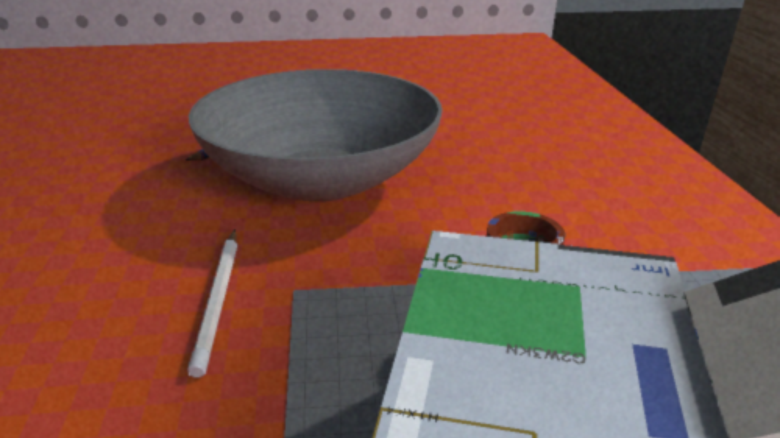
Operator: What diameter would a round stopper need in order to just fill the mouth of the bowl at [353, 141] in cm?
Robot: about 17 centimetres
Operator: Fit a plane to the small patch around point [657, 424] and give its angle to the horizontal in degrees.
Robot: about 0 deg
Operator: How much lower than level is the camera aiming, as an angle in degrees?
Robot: about 30 deg
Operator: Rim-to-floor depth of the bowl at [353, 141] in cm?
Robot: about 5 centimetres
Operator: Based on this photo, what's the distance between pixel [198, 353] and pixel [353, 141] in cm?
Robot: about 26 centimetres
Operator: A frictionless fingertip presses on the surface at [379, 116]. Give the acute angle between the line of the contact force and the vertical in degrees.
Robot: about 47 deg
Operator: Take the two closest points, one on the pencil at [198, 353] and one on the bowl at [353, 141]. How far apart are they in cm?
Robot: about 3 centimetres
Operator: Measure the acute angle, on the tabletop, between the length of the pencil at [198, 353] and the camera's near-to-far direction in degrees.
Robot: about 4 deg
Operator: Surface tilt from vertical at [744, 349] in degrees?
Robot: about 56 deg
